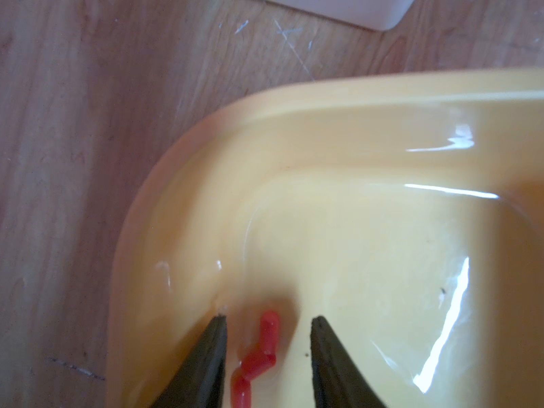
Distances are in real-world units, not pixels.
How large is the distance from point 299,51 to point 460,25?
2.75 inches

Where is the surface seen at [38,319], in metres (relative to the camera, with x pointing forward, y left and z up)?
(0.141, 0.149, -0.069)

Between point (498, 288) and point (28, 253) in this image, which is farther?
point (28, 253)

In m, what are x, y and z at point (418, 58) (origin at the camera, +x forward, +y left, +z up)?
(0.104, -0.065, 0.061)

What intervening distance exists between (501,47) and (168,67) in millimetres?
157

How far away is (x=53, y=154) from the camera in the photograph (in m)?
0.137

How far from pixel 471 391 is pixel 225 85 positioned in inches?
6.77

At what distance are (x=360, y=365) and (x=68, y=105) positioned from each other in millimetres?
211

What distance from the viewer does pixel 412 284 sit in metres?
0.104

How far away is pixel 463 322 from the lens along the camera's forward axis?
4.01 inches

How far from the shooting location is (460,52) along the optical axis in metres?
0.101

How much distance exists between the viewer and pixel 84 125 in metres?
0.133

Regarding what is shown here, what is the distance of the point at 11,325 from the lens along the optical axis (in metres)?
0.145

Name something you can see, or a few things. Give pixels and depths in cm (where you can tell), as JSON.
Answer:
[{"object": "screw protection sleeves", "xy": [257, 362], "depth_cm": 11.2}, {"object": "yellow storage box", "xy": [358, 92]}]

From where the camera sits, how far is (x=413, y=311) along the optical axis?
0.343 ft

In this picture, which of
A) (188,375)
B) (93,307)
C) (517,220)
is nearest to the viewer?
(188,375)

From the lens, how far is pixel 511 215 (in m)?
0.097

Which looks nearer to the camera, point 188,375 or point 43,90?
point 188,375
